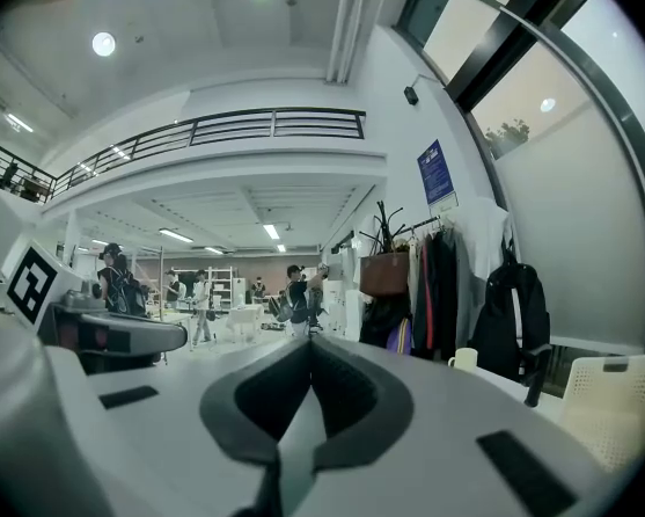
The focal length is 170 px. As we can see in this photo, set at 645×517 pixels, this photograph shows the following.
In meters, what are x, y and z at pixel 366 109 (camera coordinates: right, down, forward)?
(0.717, -2.291, 2.167)

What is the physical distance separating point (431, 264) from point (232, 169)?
6.874 feet

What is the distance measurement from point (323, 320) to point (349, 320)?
7.944 feet

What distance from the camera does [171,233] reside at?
3184 mm

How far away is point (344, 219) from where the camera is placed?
12.203 ft

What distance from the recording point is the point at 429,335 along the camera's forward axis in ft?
2.900

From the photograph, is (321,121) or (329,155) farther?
(321,121)

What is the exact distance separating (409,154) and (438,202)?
2.052 ft

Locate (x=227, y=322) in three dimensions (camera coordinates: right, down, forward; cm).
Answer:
(-207.0, 143.7, 341.6)

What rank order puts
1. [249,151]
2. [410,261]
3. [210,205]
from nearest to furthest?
[410,261] < [249,151] < [210,205]

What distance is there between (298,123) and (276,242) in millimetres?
3032

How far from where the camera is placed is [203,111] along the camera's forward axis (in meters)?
1.947

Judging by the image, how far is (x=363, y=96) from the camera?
2.201m

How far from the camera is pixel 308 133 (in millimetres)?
2104

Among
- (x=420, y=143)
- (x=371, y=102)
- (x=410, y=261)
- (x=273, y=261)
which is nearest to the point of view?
(x=410, y=261)

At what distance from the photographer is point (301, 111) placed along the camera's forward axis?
2096 millimetres

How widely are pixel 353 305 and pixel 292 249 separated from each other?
10.757 ft

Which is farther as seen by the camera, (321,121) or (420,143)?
(321,121)

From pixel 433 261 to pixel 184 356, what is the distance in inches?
148.58

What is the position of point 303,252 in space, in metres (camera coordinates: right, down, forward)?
(-0.525, -0.180, 4.910)

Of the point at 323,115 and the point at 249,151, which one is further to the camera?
the point at 323,115

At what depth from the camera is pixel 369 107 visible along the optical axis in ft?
6.698

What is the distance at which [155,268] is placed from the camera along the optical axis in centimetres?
350.9
